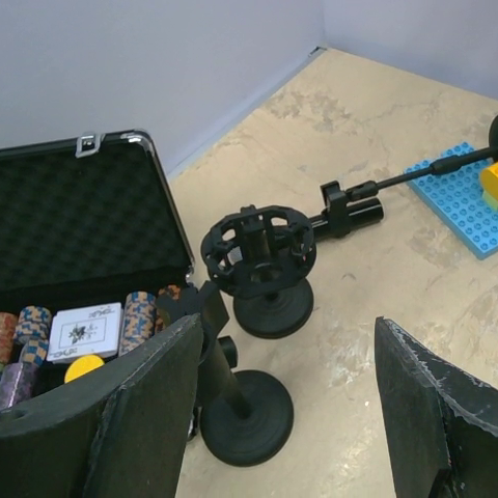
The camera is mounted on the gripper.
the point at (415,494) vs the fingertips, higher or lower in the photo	Lower.
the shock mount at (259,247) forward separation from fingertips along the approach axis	21.4 centimetres.
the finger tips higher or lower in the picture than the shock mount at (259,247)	Lower.
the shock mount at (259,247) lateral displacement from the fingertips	Left: 4.1 centimetres.
